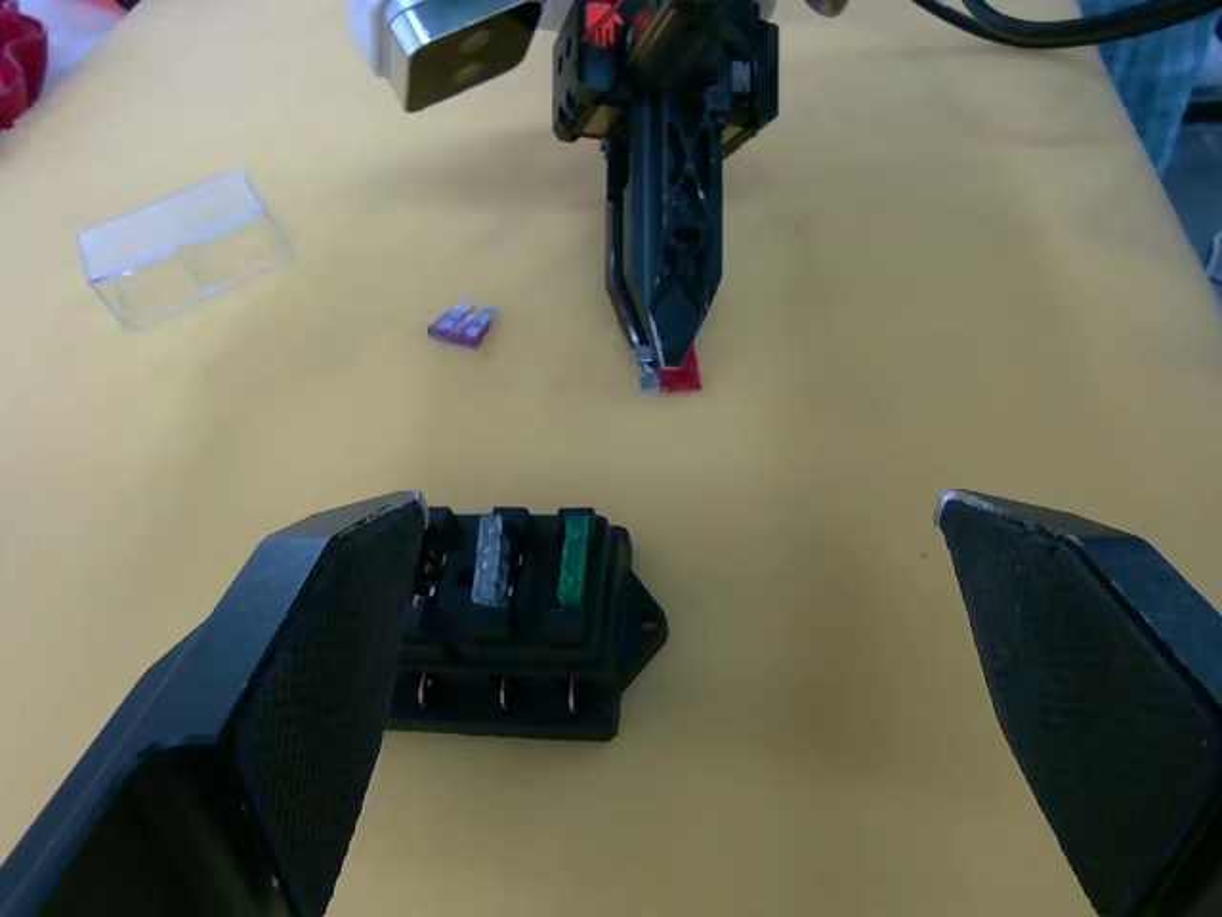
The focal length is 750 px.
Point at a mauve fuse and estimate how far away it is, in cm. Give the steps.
Pixel: (464, 329)
Endpoints: (432, 323), (489, 328)
Apparent size = √((489 − 432)² + (328 − 323)²) = 57 px
Physical size ≈ 2.0 cm
Distance from the camera = focal length × physical size / apparent size = 750 × 2.0 / 57 = 26.3 cm
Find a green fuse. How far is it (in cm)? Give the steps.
Pixel: (575, 556)
Endpoints: (569, 609), (578, 514)
Apparent size = √((578 − 569)² + (609 − 514)²) = 95 px
Physical size ≈ 2.1 cm
Distance from the camera = focal length × physical size / apparent size = 750 × 2.1 / 95 = 16.6 cm
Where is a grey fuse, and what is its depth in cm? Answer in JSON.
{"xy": [495, 560], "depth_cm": 15.9}
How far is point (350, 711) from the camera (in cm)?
7.6
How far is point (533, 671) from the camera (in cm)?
15.7
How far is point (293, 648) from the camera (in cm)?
6.4
